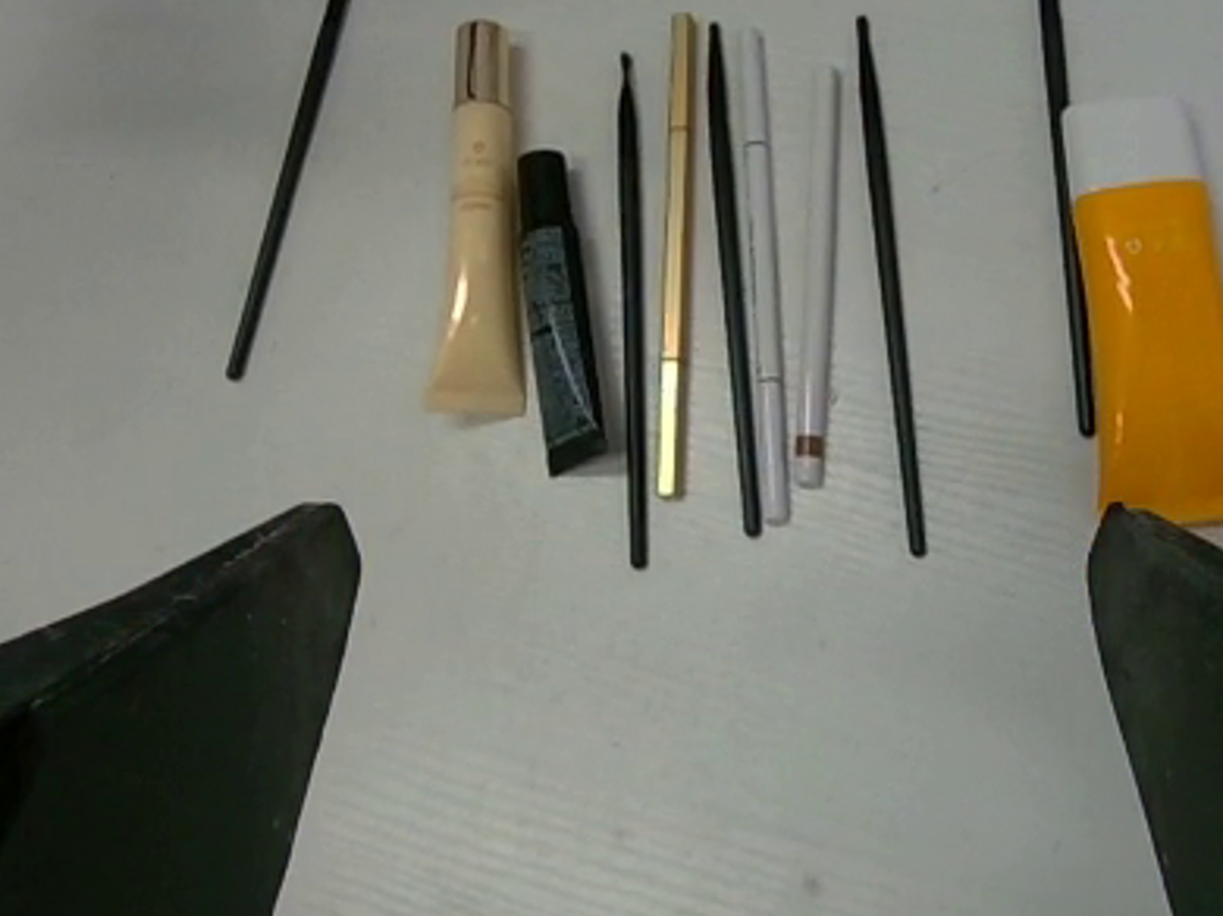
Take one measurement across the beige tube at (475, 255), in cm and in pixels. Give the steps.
Physical size ≈ 12.4 cm
Opposite edges: (475, 23), (475, 412)
Size in the image = 412 - 23 = 389 px
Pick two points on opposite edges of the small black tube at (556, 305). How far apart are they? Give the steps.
Physical size ≈ 9.7 cm
Opposite edges: (534, 151), (579, 465)
Size in the image = √((579 - 534)² + (465 - 151)²) = 317 px
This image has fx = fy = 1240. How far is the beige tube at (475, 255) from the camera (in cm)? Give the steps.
Depth = focal length × physical size / size in the image = 1240 × 12.4 / 389 = 39.5 cm
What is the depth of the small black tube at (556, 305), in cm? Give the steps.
Depth = focal length × physical size / size in the image = 1240 × 9.7 / 317 = 37.9 cm
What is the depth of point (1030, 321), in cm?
34.6
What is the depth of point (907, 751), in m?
0.325
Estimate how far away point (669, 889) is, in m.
0.330
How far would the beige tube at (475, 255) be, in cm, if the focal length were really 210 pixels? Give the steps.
Depth = focal length × physical size / size in the image = 210 × 12.4 / 389 = 6.7 cm
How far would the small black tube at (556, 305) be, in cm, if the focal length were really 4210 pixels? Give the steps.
Depth = focal length × physical size / size in the image = 4210 × 9.7 / 317 = 128.8 cm
